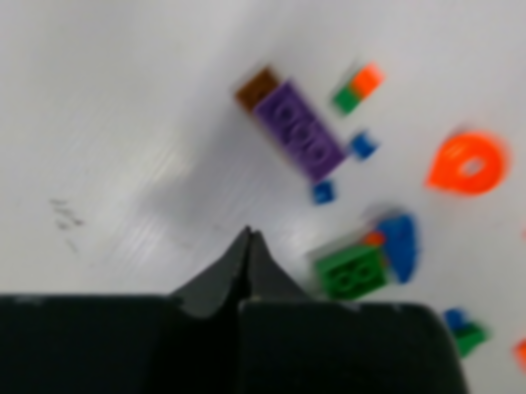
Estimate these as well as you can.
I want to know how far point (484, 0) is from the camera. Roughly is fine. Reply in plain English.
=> Roughly 26 cm from the viewpoint.
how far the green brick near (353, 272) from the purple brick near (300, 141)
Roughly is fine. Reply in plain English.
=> Looks like 10 cm.
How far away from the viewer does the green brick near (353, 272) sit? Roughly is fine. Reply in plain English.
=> I'd say 25 cm.
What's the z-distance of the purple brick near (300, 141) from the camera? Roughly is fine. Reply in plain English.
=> I'd say 22 cm.
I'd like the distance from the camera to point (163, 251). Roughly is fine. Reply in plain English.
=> Estimated at 25 cm.
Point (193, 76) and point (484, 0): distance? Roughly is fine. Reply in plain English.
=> Straight line: 23 cm.
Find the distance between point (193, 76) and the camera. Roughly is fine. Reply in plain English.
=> Maybe 24 cm.
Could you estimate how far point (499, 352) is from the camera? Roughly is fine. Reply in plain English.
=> I'd estimate 31 cm.
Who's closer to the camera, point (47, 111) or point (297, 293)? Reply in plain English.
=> Point (297, 293) is closest.
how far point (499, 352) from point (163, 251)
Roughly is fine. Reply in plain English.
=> My estimate is 31 cm.
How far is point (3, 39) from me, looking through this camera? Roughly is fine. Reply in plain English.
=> Maybe 21 cm.
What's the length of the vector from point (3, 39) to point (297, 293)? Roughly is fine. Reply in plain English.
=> approx 25 cm
